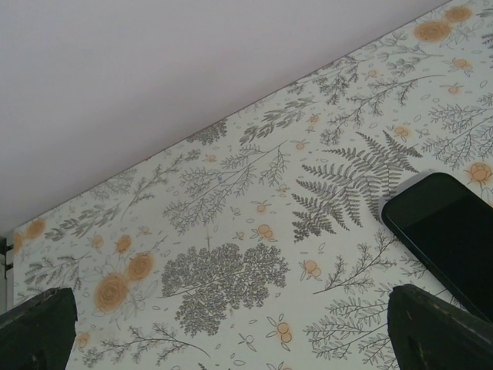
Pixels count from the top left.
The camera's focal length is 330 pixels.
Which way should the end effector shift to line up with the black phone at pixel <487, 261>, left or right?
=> right
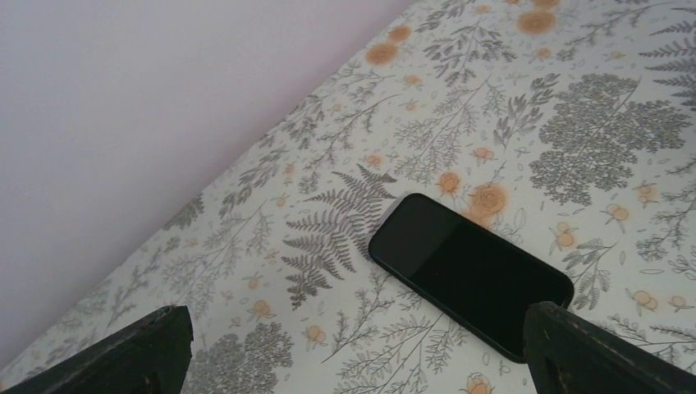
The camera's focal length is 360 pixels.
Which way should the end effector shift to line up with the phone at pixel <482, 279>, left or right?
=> right
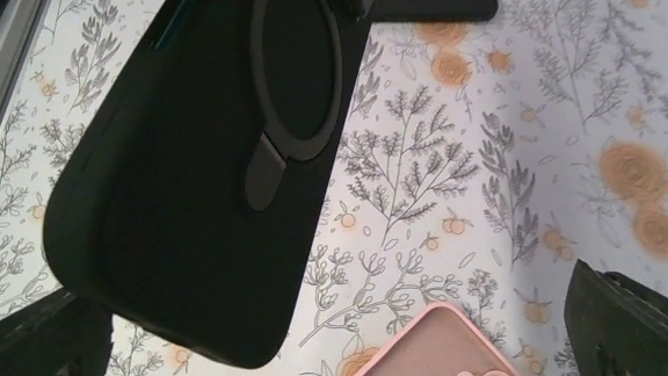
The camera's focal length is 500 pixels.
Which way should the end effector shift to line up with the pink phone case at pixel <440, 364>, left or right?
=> right
